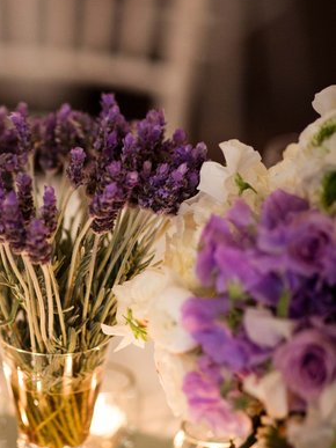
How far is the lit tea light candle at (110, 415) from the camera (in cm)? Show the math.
Opposite edges: (102, 393), (102, 438)
Physical span ≈ 3.9 cm
Apparent span = 438 - 393 = 45 px
Focal length ≈ 1820 px
Distance = focal length * physical span / apparent span = 1820 * 3.9 / 45 = 157.7 cm
